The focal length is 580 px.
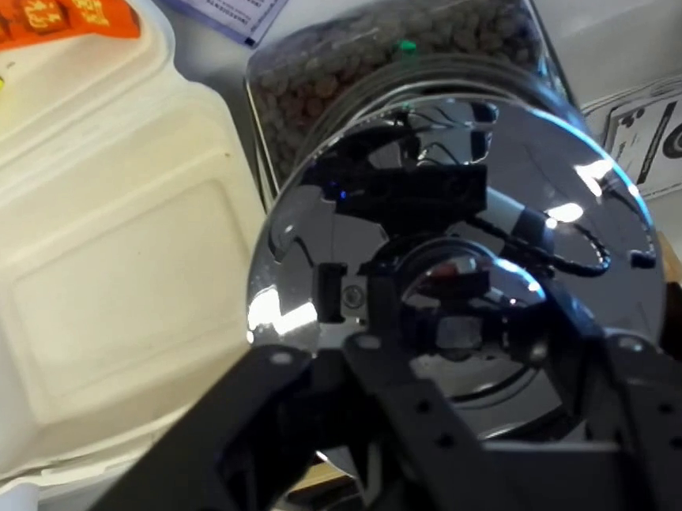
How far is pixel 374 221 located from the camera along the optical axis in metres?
0.179

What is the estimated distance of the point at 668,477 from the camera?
0.253 ft

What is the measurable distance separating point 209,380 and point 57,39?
18.7 cm

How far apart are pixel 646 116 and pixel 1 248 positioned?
447 millimetres

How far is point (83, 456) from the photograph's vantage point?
320 mm

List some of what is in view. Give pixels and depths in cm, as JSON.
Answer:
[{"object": "jar", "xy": [401, 35], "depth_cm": 24.1}, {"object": "ball knob", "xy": [470, 277], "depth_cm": 16.7}]

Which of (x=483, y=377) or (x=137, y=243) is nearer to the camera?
(x=483, y=377)

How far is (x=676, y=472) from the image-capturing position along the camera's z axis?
0.256 feet

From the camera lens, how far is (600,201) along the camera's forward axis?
17.4 centimetres

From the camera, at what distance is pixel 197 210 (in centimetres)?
32.9

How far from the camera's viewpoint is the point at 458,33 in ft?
0.775

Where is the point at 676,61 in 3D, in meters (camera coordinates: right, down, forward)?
(0.229, -0.132, 0.390)

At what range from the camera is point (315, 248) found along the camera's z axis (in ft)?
0.598

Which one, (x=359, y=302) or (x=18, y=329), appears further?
(x=18, y=329)

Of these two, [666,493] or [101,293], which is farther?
[101,293]

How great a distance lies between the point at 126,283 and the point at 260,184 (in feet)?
0.390

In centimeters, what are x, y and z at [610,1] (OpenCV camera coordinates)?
(16.0, -15.1, 33.9)

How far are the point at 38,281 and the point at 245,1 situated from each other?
0.704ft
